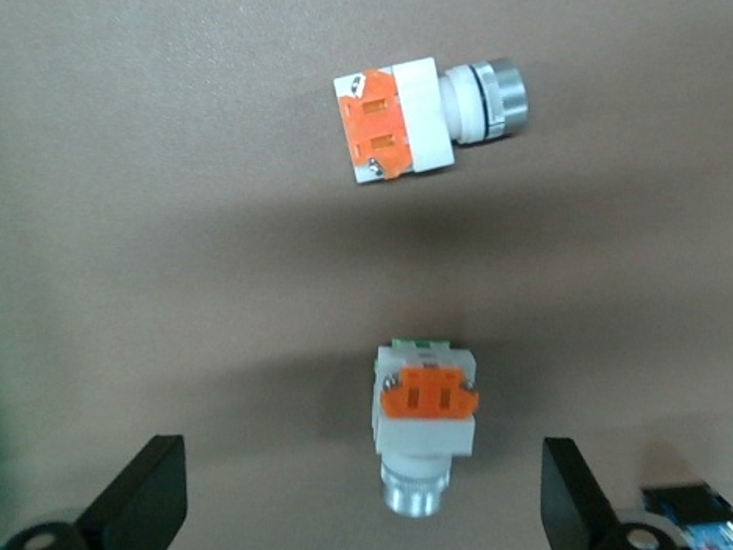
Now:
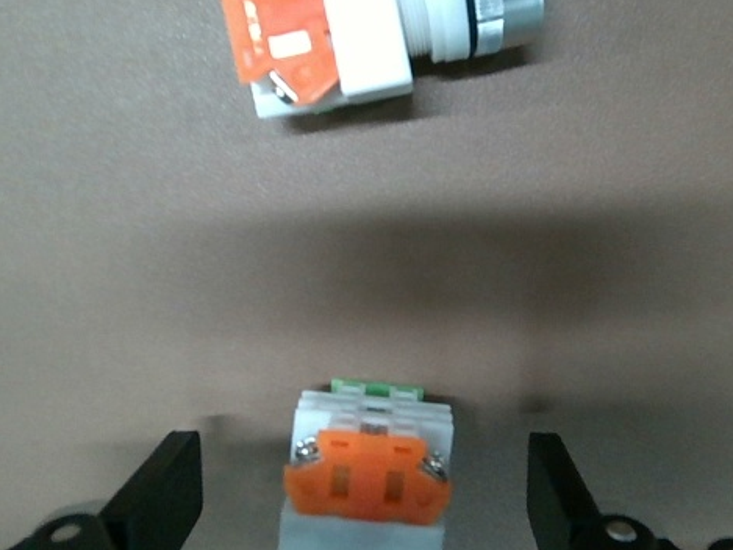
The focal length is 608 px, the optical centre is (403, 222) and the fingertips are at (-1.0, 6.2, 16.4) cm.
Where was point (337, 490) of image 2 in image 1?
[411, 403]
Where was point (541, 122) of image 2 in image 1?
[520, 171]
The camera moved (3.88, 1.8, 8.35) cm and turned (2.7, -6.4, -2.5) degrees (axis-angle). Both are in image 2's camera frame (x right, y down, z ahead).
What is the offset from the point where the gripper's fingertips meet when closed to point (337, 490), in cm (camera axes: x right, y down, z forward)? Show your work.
In image 1: (411, 403)
Lens distortion: small
With the camera's turn undone = (411, 403) rotated by (-2.7, 6.4, 2.5) degrees = (471, 438)
Disparity in x = 471 - 337 = 134 px
Pixels from centre = 471 - 403 = 68 px
Depth = (focal length · move right - pixels from centre · move ahead) / disparity = (608 · 3.88 - 68 · 8.35) / 134 = (2359.04 - 567.8) / 134 = 1791.24 / 134 = 13.4 cm
Right of the camera = (x - centre x) · depth / focal length = (337 - 403) · 13.4 / 608 = -1.5 cm
Down from the camera = (y - centre y) · depth / focal length = (490 - 222) · 13.4 / 608 = 5.9 cm
Offset = (right, down, depth) - fingertips = (-1.5, 5.9, 13.4) - (-1.0, 6.2, 16.4) = (-0.5, -0.3, -3.0) cm
Between the fingers? maybe
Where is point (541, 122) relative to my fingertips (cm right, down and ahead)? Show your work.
In image 1: (520, 171)
Lens distortion: small
With the camera's turn undone = (520, 171) rotated by (-2.7, 6.4, 2.5) degrees = (593, 206)
Disparity in y = 206 - 122 = 84 px
Pixels from centre = 206 - 222 = -16 px
Depth = (focal length · move down - pixels from centre · move ahead) / disparity = (608 · 1.8 - (-16) · 8.35) / 84 = (1094.4 - (-133.6)) / 84 = 1228 / 84 = 14.6 cm
Right of the camera = (x - centre x) · depth / focal length = (541 - 403) · 14.6 / 608 = 3.3 cm
Down from the camera = (y - centre y) · depth / focal length = (122 - 222) · 14.6 / 608 = -2.4 cm
Offset = (right, down, depth) - fingertips = (3.3, -2.4, 14.6) - (-1.0, 6.2, 16.4) = (4.3, -8.6, -1.8) cm
Between the fingers? no
